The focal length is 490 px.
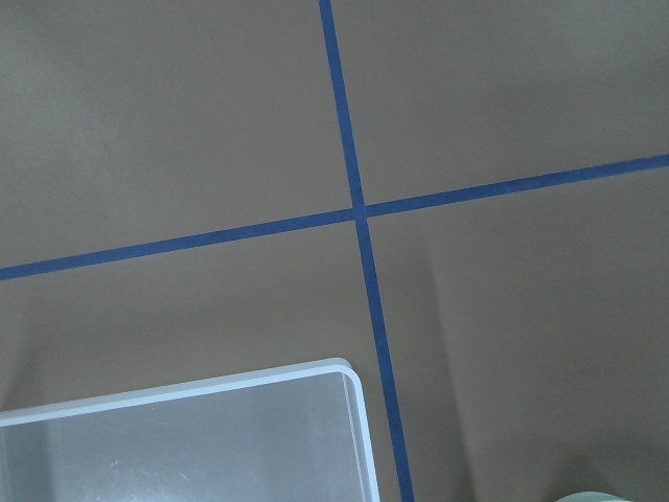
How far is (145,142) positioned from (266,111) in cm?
10.3

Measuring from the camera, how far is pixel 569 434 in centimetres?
37.0

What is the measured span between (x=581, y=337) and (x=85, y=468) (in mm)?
402

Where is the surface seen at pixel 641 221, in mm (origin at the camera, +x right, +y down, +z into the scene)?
(238, -25, 378)

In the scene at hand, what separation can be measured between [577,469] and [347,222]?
25.7cm

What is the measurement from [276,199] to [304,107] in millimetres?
79

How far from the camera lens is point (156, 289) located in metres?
0.392

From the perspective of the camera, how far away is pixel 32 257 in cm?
39.9

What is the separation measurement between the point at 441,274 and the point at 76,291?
11.59 inches

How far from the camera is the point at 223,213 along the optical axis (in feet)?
1.292

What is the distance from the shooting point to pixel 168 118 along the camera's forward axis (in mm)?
401

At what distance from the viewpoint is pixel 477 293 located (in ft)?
1.248

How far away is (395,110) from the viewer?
39.3cm

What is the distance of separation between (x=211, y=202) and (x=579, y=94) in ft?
1.006

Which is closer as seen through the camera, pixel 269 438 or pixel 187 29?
pixel 269 438

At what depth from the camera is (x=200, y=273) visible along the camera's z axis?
39.1cm

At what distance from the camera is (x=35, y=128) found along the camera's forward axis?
1.333 feet

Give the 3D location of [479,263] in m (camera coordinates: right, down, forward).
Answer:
(0.113, 0.007, 0.382)

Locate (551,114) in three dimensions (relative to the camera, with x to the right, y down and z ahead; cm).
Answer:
(17.2, -11.1, 38.6)

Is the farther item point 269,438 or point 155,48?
point 155,48
